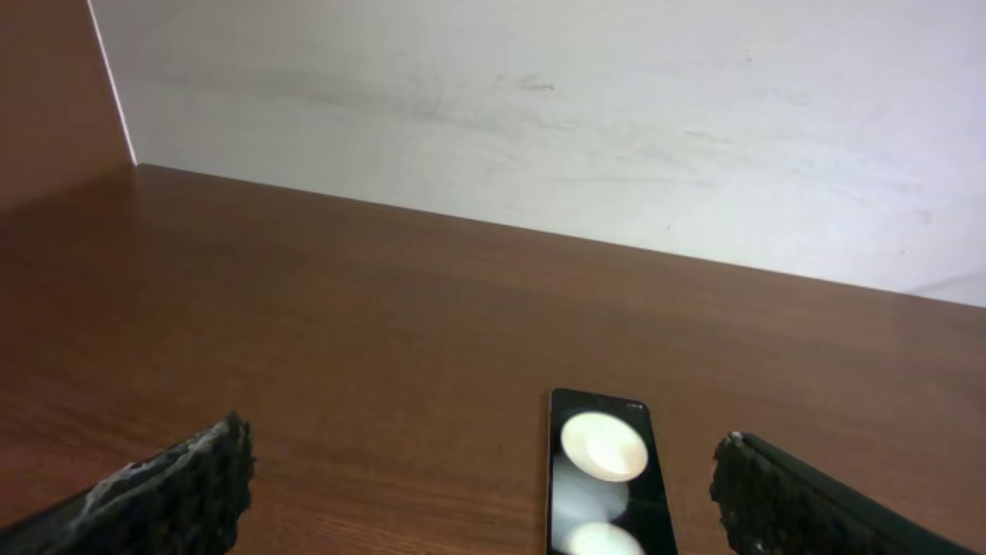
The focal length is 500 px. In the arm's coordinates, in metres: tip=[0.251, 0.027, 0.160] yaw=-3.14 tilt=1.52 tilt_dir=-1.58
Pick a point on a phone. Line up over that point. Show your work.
Phone: pixel (607, 518)
Going straight down, the gripper lands: below the picture
Offset right in the picture ~ 0.082 m
Offset up in the picture ~ 0.111 m
Picture right, in the arm's axes = (cos(yaw), sin(yaw)) = (cos(-3.14), sin(-3.14)) = (-1.000, -0.002)
Picture up, in the arm's axes = (-sin(yaw), cos(yaw)) = (0.002, -1.000)
Move = offset right * picture right + offset up * picture up = 0.082 * (-1.000, -0.002) + 0.111 * (0.002, -1.000) = (-0.082, -0.111) m
New position = tip + move = (0.251, 0.027) + (-0.082, -0.111) = (0.169, -0.084) m
Distance to move = sqrt((-0.082)**2 + (-0.111)**2) = 0.138 m
Lined up before moving (within 0.02 m)? 0.138 >= 0.02, so no
